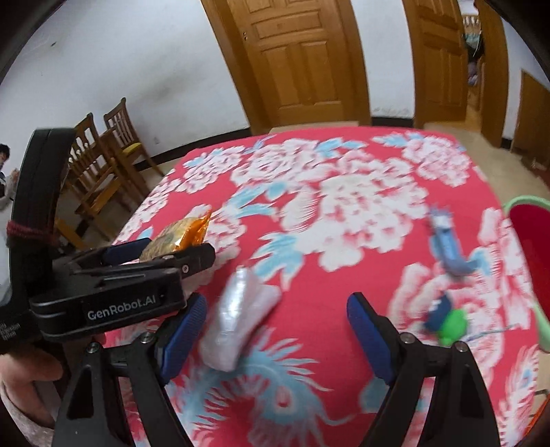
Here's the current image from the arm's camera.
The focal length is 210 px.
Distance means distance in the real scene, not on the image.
- Calculate the distance from the point at x=331, y=100 to the point at x=307, y=84.
- ~23.3 cm
- Give the depth of the point at x=222, y=364 relative to the camera.
- ~11.2 cm
- Identify whichever of the point at x=299, y=84 and the point at x=152, y=287 lies farther from the camera.
- The point at x=299, y=84
